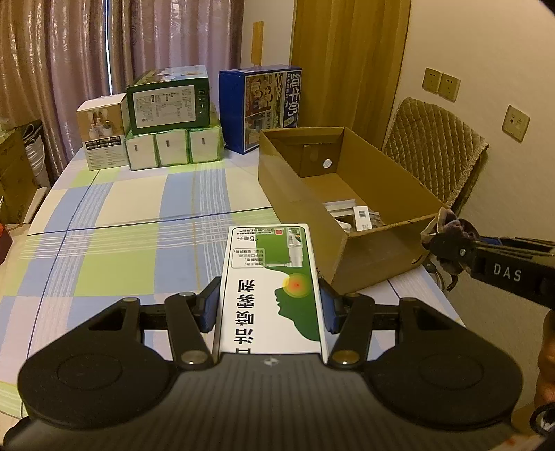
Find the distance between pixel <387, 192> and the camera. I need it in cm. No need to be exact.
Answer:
49
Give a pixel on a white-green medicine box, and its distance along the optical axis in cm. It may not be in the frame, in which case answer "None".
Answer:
<272, 288>, 13 centimetres
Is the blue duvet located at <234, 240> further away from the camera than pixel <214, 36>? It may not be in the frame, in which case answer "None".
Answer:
None
